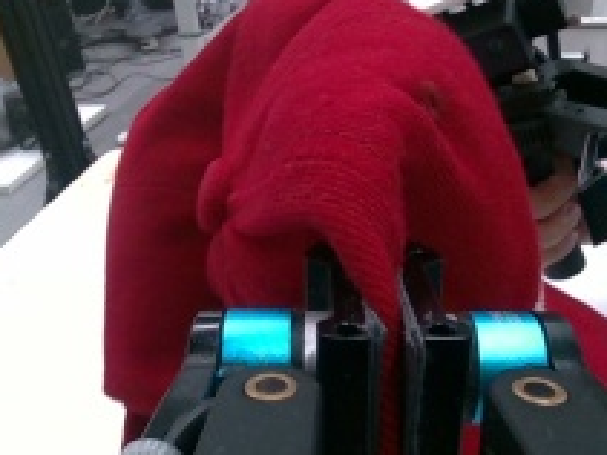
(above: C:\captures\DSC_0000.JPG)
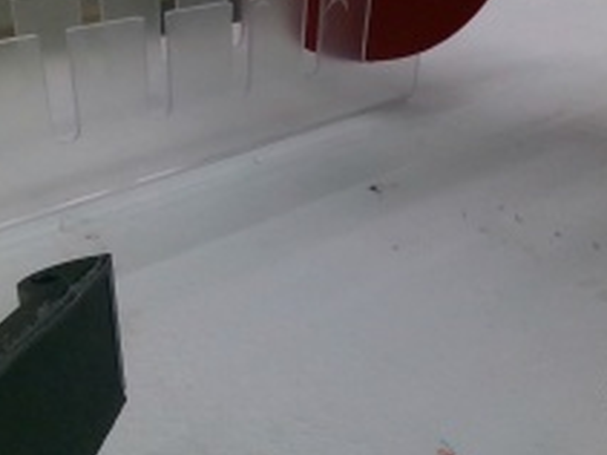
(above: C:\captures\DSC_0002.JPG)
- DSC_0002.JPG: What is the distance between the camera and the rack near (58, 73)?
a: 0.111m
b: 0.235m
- b
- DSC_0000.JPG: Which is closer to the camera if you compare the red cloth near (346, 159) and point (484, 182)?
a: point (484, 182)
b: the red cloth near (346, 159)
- b
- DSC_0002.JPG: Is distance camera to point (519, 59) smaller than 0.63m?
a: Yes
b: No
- a
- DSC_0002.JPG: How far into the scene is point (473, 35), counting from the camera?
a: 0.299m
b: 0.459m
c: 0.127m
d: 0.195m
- b
